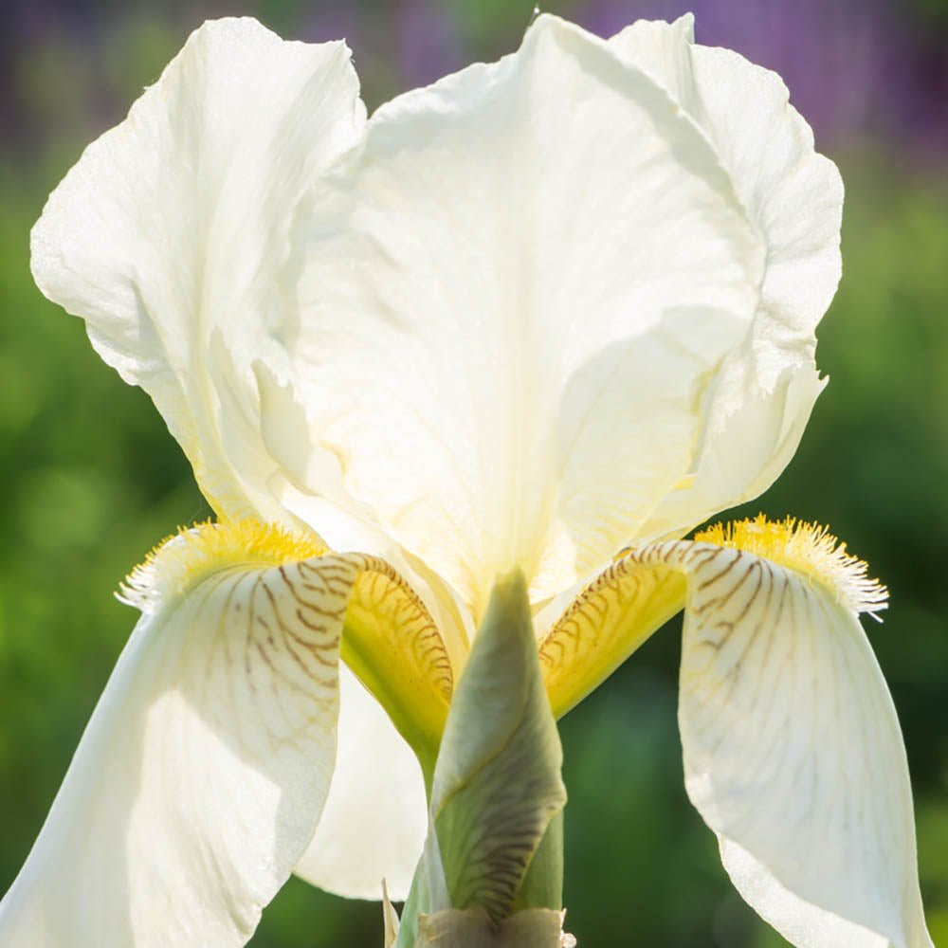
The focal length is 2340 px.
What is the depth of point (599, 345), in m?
0.305
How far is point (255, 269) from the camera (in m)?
0.319
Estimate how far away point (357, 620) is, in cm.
32.0
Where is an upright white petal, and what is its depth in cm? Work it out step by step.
Pixel: (519, 310)
Edges: (439, 571), (600, 45)
Apparent size = √((600 - 439)² + (571 - 45)²) = 550 px
Actual size ≈ 7.1 cm
Depth = focal length · actual size / apparent size = 2340 · 7.1 / 550 = 30.2 cm
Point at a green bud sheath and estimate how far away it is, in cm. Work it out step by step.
Pixel: (494, 795)
Edges: (480, 943), (517, 574)
Apparent size = √((517 - 480)² + (943 - 574)²) = 371 px
Actual size ≈ 4.8 cm
Depth = focal length · actual size / apparent size = 2340 · 4.8 / 371 = 30.3 cm
